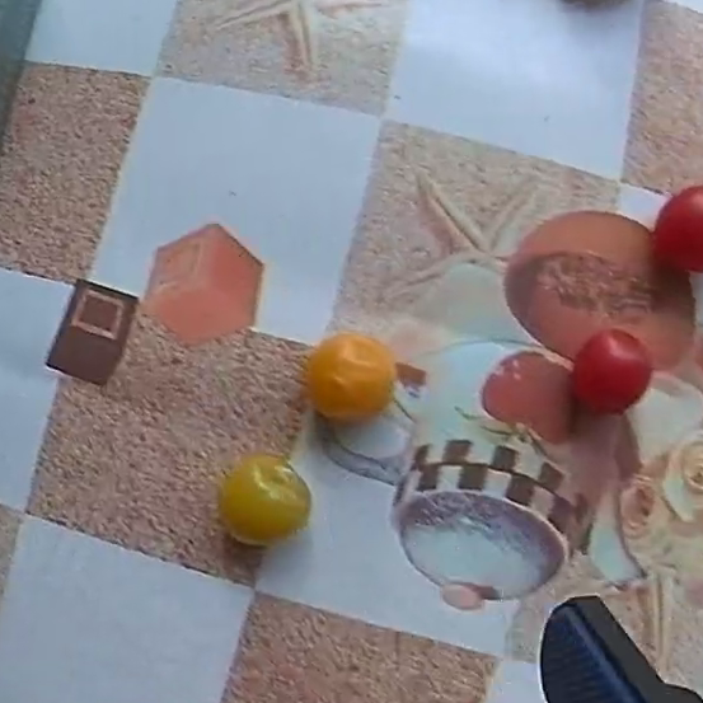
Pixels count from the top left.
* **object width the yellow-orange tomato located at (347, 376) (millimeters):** 21
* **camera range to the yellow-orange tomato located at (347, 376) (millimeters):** 178
